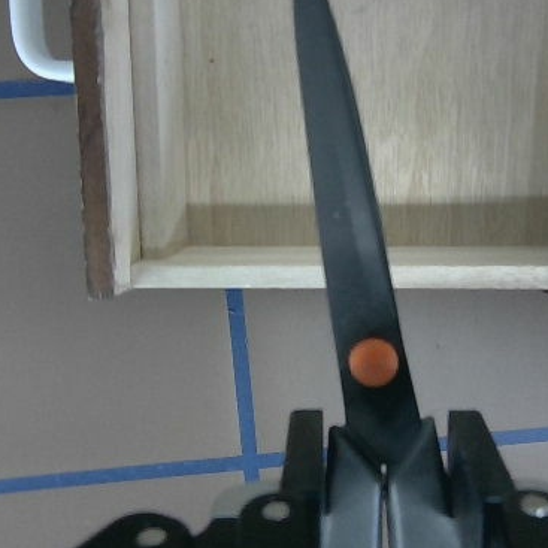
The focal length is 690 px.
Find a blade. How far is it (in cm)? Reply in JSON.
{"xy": [381, 414], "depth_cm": 13.7}
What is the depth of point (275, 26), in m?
0.287
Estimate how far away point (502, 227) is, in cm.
30.2
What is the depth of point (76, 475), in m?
0.432
